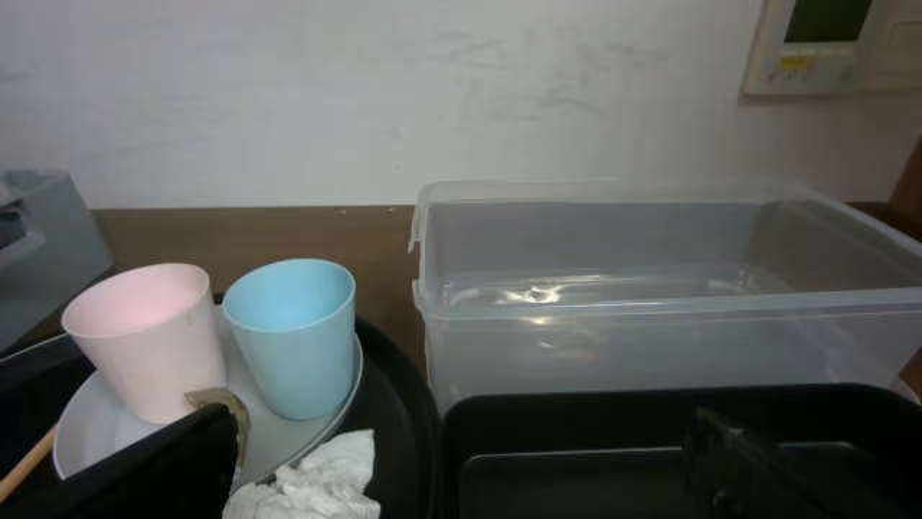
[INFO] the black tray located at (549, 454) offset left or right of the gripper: Right: 0.056 metres
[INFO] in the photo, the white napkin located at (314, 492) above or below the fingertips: Below
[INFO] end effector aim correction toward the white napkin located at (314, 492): Left: 0.071 metres, then down: 0.130 metres
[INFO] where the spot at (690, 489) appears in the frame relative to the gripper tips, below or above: Below
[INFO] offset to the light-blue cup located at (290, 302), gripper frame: Left: 0.115 metres, then down: 0.089 metres, then forward: 0.205 metres
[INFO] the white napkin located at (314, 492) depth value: 0.230 metres
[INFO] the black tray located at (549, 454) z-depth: 0.286 metres
